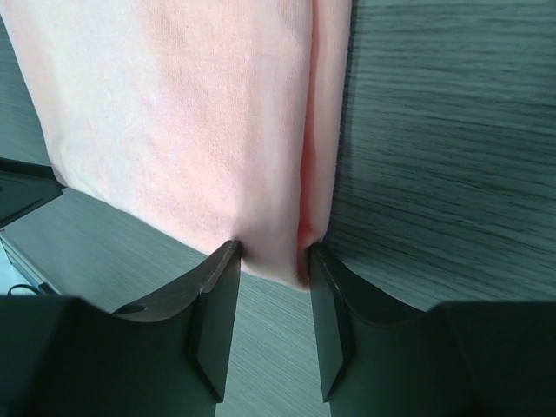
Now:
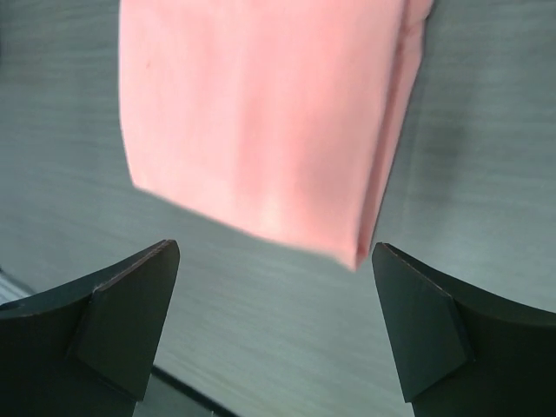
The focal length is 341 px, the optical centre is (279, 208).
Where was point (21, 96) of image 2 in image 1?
out of view
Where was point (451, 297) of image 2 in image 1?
on the gripper
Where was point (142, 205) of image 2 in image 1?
[91, 196]
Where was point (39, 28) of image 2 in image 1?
out of view
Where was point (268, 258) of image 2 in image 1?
hidden
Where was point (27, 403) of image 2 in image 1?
on the gripper
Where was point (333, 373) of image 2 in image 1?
out of view
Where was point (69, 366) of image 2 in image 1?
on the gripper
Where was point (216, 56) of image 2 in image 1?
out of view
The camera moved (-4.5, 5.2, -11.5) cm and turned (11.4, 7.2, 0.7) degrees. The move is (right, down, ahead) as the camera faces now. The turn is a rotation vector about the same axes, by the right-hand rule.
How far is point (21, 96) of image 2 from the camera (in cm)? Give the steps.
Same point in image 1: out of view, so can't triangulate
Estimated depth ≈ 47.1 cm
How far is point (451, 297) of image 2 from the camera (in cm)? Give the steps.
Same point in image 1: it moves with the camera, so can't triangulate
Estimated depth ≈ 8.5 cm
